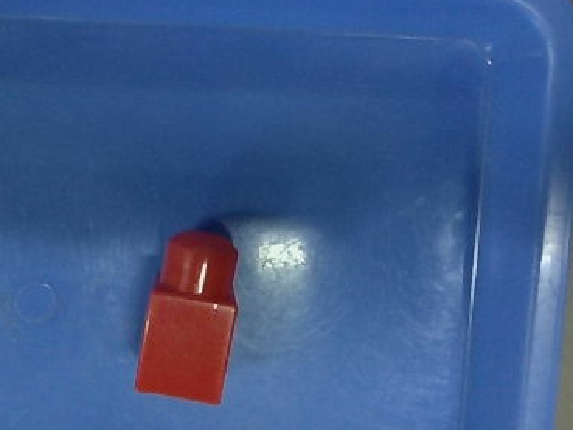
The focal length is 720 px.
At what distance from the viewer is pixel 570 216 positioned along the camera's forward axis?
0.267 metres

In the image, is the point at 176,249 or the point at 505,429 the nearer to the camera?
the point at 176,249

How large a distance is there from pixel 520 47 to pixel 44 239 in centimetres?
19.2

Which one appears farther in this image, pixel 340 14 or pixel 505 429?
pixel 505 429

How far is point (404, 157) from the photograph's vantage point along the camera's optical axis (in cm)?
28.2

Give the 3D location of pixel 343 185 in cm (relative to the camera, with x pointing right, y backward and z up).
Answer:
(2.2, -28.2, 1.2)

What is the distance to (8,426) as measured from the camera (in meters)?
0.286

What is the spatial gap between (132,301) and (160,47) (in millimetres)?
100

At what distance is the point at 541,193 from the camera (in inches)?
10.47

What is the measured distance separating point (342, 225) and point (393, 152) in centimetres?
3.5

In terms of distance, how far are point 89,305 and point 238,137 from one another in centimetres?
8.9

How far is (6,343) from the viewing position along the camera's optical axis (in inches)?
11.04

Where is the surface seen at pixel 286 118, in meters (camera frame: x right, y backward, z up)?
(0.000, -0.275, 0.037)

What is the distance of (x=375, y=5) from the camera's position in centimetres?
25.3

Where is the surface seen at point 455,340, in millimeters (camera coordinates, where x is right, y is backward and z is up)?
(69, -299, -51)

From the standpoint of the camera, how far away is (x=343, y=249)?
0.286 meters

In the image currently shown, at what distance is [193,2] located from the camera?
9.93 inches

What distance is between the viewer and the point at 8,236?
27.3cm

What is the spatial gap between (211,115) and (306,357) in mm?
104

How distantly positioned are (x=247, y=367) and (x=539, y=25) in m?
0.168

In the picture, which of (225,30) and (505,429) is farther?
(505,429)
